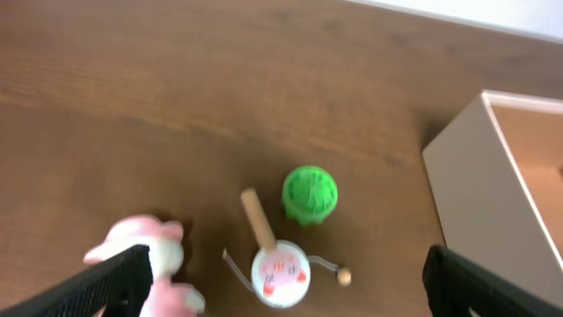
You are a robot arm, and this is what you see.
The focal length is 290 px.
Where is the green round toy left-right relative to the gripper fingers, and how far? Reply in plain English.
Best guess: 2.5cm to the right.
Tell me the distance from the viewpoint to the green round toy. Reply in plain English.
Roughly 25.9cm from the viewpoint.
